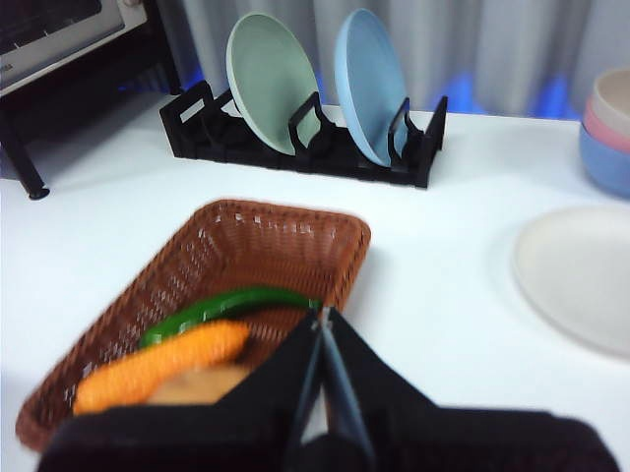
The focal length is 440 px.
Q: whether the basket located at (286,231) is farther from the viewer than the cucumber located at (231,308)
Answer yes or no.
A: Yes.
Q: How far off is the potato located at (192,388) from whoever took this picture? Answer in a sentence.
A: The picture puts the potato located at (192,388) at a depth of 29.8 cm.
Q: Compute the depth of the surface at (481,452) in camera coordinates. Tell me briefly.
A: The surface at (481,452) is at a depth of 5.2 cm.
